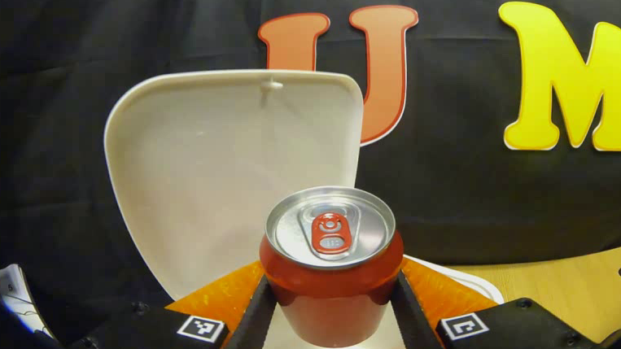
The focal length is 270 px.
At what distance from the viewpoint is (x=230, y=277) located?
0.396ft

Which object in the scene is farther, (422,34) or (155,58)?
(155,58)

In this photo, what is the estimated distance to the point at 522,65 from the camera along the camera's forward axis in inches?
10.59

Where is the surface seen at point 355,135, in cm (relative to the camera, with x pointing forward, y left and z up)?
(22.3, -3.9, 3.9)

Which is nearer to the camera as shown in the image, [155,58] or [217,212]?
[217,212]

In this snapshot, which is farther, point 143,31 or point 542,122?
point 143,31

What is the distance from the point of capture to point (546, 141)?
0.29 meters

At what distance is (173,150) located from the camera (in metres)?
0.12

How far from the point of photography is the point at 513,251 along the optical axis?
1.277 feet

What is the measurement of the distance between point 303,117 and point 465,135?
0.30 metres

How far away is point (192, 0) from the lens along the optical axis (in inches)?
17.99

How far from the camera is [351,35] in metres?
0.38

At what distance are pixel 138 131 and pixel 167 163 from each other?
0.087ft

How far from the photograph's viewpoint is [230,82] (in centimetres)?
12.9

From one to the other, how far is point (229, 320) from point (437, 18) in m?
0.48

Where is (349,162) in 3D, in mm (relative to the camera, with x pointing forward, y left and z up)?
(232, -35, 12)

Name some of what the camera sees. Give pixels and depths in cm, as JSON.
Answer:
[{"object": "lid", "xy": [225, 169], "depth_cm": 15.2}, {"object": "can", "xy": [331, 267], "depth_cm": 9.5}]

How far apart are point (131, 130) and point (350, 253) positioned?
0.12 metres
